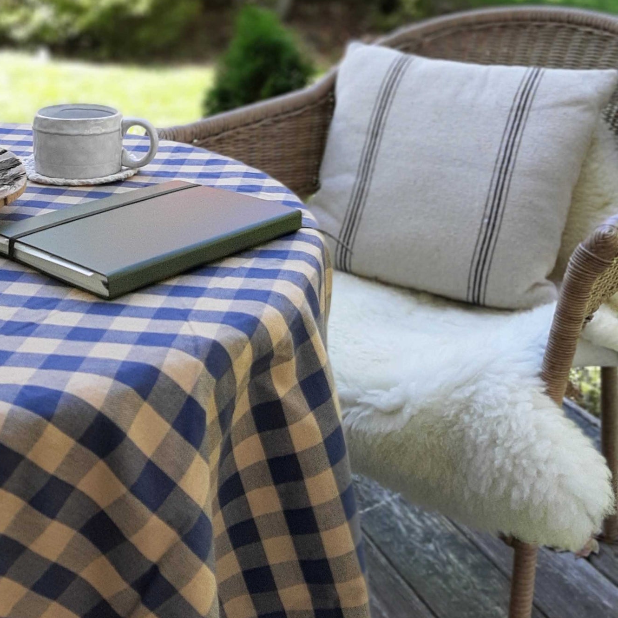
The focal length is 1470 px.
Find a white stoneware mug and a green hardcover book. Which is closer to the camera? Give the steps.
White stoneware mug: pixel (85, 141), depth: about 150.1 cm
Green hardcover book: pixel (144, 233), depth: about 130.8 cm
Compare the depths: 130.8 < 150.1
Closer to the camera: green hardcover book
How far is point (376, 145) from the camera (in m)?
1.930
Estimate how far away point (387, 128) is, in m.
1.926
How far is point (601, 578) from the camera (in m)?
1.868
